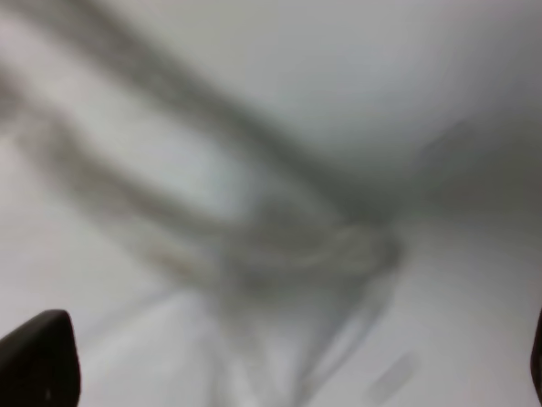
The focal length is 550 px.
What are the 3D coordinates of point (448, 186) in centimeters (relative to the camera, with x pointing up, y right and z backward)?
(0.8, 8.8, -27.5)

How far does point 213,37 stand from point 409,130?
104 millimetres

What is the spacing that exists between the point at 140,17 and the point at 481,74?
16.8 cm

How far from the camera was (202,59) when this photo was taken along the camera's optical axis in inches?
10.34

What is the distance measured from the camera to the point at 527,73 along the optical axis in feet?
0.918

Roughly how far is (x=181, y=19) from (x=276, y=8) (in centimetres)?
4.6

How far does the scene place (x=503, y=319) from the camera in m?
0.279

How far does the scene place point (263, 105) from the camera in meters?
0.263

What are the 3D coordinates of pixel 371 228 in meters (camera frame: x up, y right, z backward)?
(-0.012, 0.049, -0.268)

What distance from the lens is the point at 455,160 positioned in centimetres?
27.5

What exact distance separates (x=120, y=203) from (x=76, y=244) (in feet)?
0.084

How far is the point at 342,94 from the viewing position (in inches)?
10.60

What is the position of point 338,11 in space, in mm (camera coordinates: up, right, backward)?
(94, 33, -272)

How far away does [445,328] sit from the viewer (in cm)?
27.4

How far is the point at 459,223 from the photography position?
0.904 ft

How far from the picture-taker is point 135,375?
249 millimetres

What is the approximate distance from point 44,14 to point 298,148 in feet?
0.426

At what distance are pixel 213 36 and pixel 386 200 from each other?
11.4 centimetres
